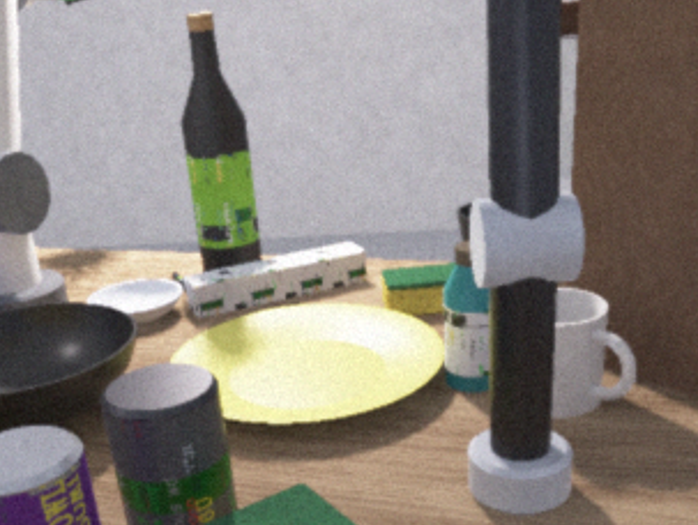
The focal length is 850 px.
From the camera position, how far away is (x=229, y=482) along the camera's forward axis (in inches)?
21.27

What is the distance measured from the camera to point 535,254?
498mm

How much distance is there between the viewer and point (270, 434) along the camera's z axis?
677 mm

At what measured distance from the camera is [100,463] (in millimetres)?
650

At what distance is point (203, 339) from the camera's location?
0.826 metres

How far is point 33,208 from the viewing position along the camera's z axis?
94.2 centimetres

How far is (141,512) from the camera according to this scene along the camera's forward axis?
1.698 feet
